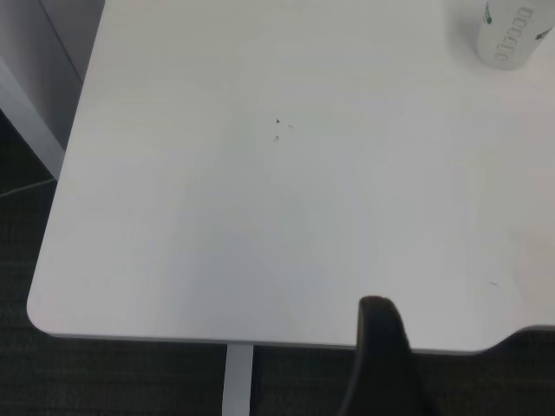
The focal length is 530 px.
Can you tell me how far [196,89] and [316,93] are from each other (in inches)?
5.34

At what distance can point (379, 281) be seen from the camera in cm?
49.9

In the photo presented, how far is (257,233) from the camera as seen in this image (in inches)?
20.64

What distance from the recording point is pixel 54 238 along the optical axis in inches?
20.79

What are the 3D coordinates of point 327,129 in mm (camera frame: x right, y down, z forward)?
(48, -92, 576)

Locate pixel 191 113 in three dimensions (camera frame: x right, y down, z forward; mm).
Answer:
(-102, -112, 590)

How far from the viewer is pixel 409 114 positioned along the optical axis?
580mm

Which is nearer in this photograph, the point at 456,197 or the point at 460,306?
the point at 460,306

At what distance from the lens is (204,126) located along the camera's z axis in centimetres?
58.2

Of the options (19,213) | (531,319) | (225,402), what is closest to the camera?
(531,319)

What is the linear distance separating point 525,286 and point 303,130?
26.9 centimetres

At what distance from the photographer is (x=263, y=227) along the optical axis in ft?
1.728

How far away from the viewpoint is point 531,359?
130.2 centimetres

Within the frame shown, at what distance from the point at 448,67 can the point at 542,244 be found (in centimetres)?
22.7

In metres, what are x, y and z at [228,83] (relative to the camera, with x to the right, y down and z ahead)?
(-0.063, -0.150, 0.607)

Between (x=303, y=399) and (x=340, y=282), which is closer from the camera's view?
(x=340, y=282)

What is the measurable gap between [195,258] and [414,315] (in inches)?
8.34

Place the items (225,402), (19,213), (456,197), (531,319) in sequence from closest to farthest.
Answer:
(531,319)
(456,197)
(225,402)
(19,213)

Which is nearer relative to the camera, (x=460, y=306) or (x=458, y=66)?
(x=460, y=306)

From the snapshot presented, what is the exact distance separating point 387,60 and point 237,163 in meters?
0.215

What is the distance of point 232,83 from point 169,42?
101 millimetres

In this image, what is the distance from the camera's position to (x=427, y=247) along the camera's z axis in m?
0.512

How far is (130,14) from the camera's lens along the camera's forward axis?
2.162 ft
